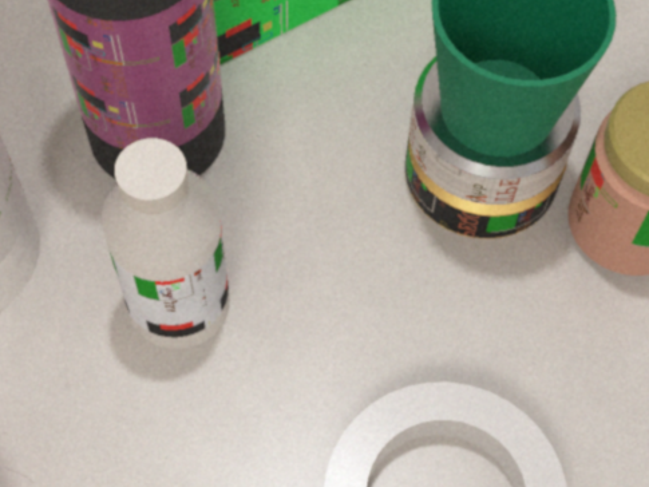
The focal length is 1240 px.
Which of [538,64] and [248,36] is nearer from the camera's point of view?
[538,64]

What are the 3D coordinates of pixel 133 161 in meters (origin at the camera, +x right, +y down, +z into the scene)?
(-0.081, -0.035, 0.527)

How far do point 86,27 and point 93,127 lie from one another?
97 millimetres

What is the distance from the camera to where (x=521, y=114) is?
0.561 meters

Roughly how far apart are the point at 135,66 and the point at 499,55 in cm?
18.4

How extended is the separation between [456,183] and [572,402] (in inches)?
4.92

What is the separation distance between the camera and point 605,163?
0.599 meters

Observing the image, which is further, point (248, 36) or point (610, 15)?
point (248, 36)

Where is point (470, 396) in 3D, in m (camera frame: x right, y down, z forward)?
(0.071, 0.074, 0.601)

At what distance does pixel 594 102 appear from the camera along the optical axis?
2.323 ft

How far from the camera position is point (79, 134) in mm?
692

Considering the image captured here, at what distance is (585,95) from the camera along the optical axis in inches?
27.95

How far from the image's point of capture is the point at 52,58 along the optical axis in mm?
715

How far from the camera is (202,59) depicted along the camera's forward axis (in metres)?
0.600

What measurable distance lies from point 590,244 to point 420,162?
9.9 cm

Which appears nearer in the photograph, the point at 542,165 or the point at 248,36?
the point at 542,165

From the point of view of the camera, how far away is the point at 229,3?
2.202 ft
